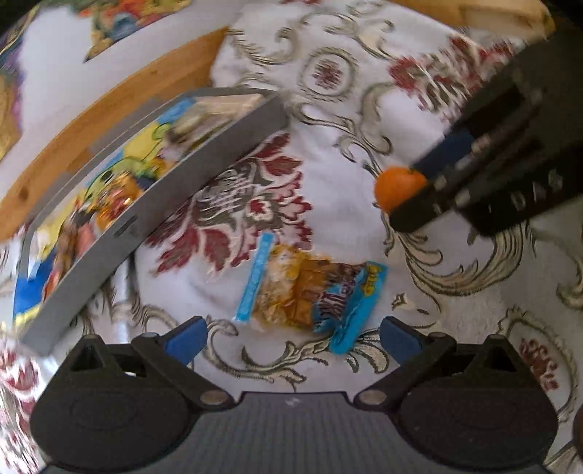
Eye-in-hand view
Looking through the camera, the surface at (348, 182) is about 20.4 centimetres away.
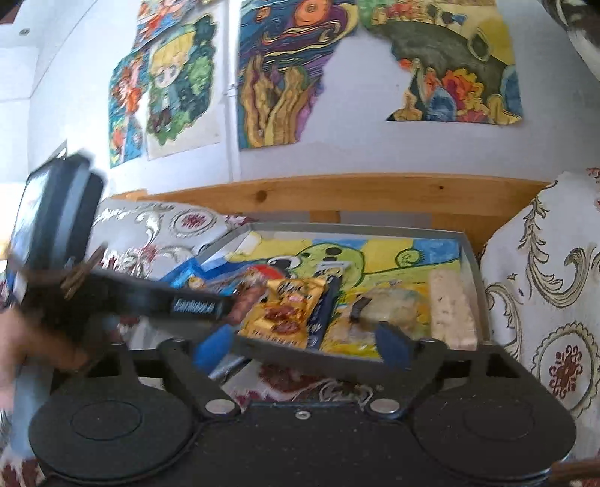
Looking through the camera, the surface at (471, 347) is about 16.1 centimetres away.
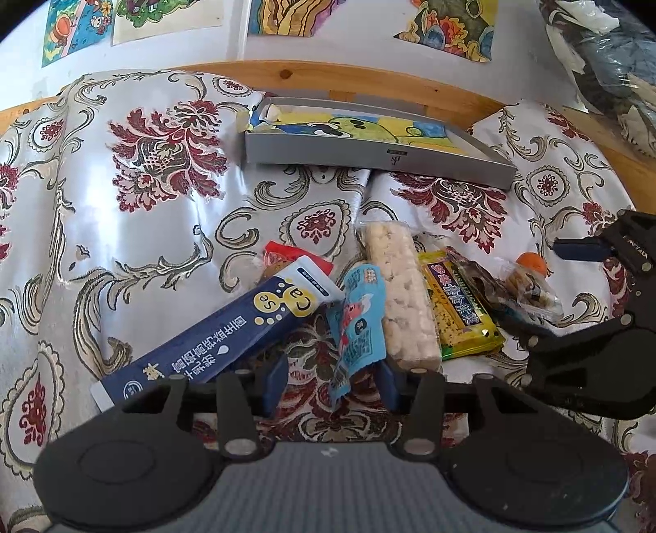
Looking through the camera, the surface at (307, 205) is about 30.3 centimetres away.
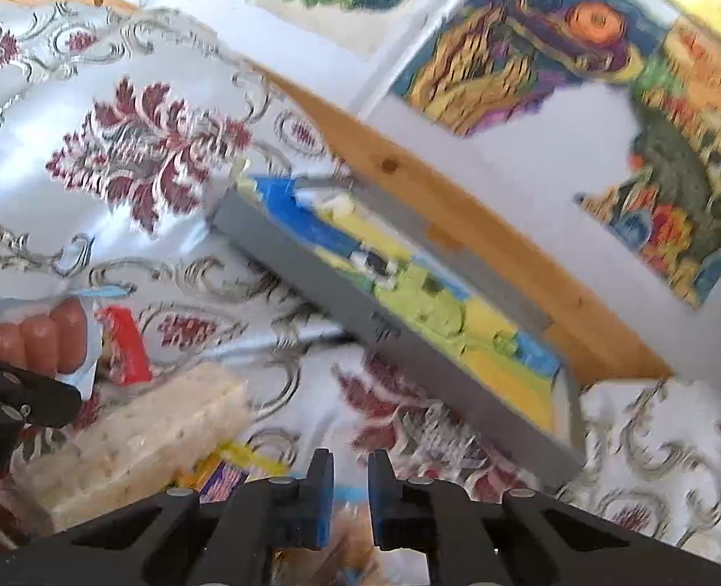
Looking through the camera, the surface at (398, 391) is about 31.9 centimetres away.
